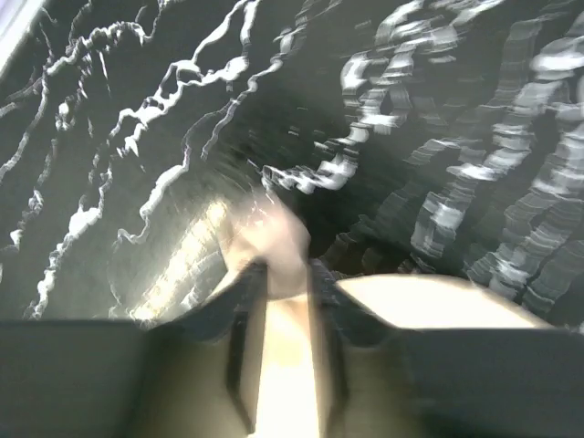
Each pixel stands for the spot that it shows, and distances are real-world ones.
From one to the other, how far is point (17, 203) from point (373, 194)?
0.900ft

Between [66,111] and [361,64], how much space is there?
0.748 feet

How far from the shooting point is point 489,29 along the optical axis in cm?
26.5

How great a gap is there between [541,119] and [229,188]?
9.59 inches

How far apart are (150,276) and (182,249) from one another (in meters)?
0.033

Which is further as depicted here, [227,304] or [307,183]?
[307,183]

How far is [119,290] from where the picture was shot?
0.275 metres

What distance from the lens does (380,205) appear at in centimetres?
27.2

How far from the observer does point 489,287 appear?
0.274 meters

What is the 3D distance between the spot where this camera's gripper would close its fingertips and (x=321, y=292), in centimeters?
4.2

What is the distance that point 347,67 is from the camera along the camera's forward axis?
0.876 ft

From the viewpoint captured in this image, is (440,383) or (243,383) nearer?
(440,383)

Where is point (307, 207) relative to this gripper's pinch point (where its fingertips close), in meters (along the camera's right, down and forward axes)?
(0.013, -0.031, 0.122)

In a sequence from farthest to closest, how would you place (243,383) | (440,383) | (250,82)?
(250,82) → (243,383) → (440,383)

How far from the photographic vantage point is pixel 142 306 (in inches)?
10.84

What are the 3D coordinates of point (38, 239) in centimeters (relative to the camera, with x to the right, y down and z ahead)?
(-19.8, 1.3, 27.3)

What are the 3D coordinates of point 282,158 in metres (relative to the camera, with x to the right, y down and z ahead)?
(-0.008, -0.049, 0.270)

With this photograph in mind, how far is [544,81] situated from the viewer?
267 millimetres

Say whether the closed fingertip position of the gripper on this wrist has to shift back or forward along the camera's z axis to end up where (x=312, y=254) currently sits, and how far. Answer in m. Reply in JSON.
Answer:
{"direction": "forward", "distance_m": 0.123}

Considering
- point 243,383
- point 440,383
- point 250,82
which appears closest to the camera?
point 440,383

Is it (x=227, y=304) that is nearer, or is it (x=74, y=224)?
(x=227, y=304)

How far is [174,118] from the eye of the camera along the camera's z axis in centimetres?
26.9

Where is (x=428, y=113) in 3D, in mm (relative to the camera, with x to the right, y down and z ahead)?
(102, -82, 268)

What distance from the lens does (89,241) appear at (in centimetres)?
27.3

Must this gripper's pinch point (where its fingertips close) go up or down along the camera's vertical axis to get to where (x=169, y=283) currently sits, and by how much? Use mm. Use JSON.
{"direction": "down", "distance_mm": 28}

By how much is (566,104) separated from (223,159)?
264 mm

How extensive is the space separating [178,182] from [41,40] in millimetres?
149
